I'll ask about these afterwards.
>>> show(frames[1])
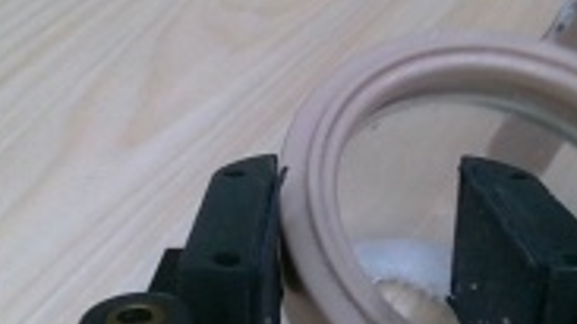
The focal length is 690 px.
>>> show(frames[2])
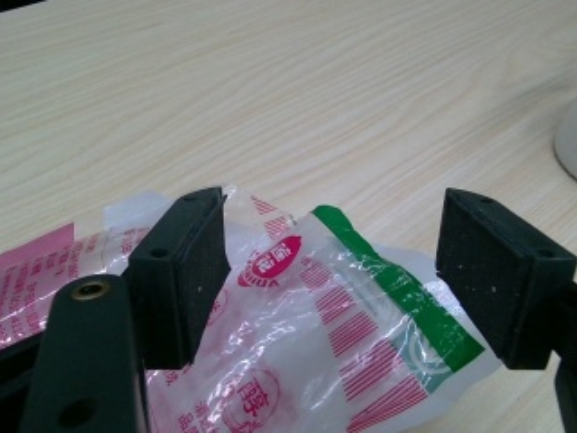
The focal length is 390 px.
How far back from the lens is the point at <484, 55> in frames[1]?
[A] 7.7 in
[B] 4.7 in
B

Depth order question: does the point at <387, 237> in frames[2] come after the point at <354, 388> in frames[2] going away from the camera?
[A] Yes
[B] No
A

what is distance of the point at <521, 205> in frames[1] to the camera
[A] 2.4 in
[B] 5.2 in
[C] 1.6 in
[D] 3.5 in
D

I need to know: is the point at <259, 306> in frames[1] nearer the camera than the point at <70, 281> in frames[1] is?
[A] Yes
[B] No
A

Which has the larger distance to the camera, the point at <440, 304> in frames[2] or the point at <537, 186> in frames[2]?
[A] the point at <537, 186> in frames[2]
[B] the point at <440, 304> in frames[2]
A

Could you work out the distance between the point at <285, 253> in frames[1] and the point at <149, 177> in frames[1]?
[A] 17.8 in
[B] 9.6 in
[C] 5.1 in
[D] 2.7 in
C

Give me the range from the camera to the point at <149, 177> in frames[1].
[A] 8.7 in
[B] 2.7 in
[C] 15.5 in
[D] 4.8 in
A

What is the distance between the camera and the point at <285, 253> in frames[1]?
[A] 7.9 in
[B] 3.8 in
B

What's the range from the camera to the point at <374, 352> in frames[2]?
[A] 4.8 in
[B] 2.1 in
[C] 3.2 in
A

